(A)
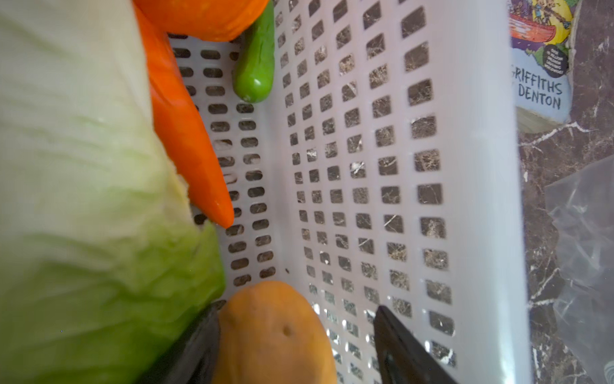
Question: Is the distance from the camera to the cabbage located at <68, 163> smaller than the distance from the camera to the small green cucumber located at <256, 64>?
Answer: Yep.

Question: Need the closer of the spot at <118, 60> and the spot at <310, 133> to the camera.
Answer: spot at <118, 60>

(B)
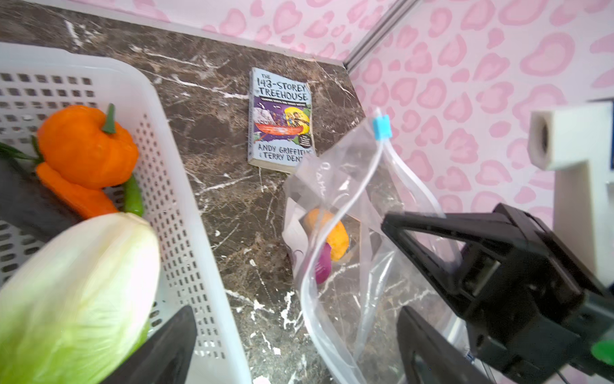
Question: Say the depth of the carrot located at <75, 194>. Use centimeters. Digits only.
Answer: 21.3

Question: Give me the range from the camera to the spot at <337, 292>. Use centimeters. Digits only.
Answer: 42.4

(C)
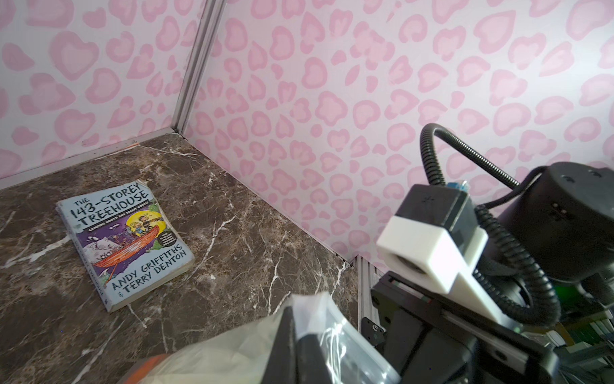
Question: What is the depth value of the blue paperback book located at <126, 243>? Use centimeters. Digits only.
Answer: 36.2

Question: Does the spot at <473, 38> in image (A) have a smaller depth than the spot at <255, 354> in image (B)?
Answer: Yep.

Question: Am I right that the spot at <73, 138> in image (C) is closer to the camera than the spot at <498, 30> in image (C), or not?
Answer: Yep.

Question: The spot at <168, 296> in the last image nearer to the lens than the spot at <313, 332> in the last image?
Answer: Nope.

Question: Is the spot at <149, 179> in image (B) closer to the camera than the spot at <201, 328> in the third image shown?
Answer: Yep.

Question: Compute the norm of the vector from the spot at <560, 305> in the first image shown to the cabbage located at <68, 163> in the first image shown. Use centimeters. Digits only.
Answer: 47.9

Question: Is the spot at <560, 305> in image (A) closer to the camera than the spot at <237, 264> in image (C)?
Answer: Yep.

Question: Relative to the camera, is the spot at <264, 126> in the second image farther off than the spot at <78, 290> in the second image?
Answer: Yep.

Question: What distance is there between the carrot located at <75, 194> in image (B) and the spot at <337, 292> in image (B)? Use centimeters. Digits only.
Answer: 39.6

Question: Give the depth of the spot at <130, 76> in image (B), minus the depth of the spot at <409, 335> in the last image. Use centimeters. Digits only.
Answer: 7.0

